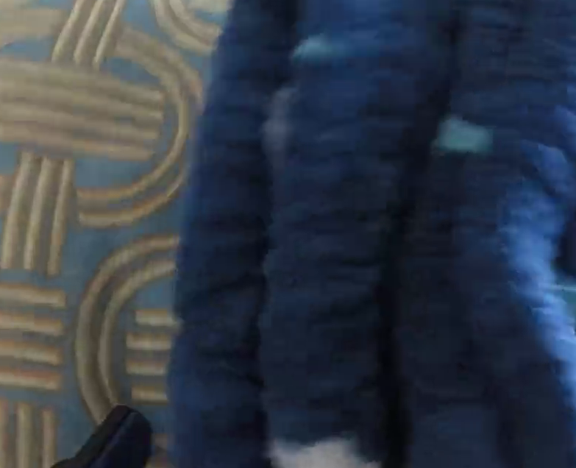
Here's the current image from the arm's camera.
Prompt: Which sits in front relative to the camera, pixel (232,242) or pixel (526,178)?
Response: pixel (526,178)

Prompt: which is deeper the pants located at (415,234) or pixel (142,382)
Response: pixel (142,382)

Prompt: Would you say pixel (73,272) is behind pixel (203,400), depth-wise, from the camera's view?
Response: yep

Prompt: Pixel (171,136) nearer to the lens than pixel (98,374)?
Response: nope

Prompt: What's the spatial distance between pixel (73,272) and the pants located at (415,234), in centimetres? Round it. Number only.
Response: 9

